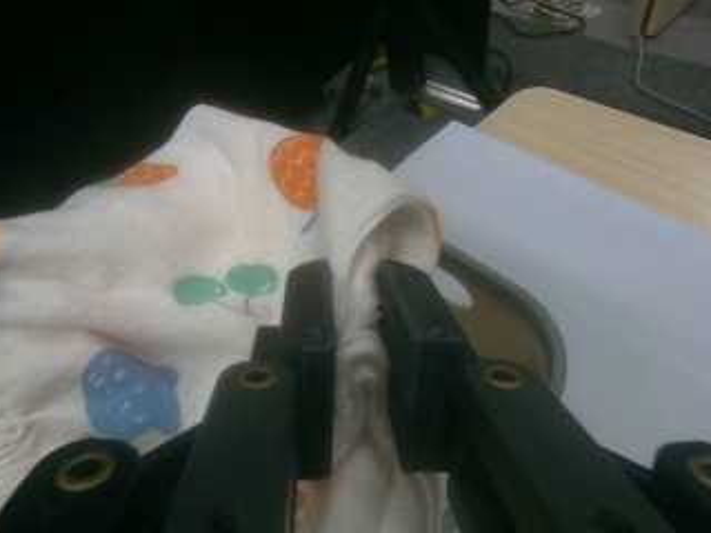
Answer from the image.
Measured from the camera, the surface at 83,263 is 11.5 cm away.
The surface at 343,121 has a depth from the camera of 137.6 cm.
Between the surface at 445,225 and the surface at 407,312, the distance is 25.6 cm.
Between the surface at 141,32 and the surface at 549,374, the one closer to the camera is the surface at 549,374.
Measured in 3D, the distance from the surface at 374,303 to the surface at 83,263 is 7.5 cm.
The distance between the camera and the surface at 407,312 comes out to 8.4 cm.
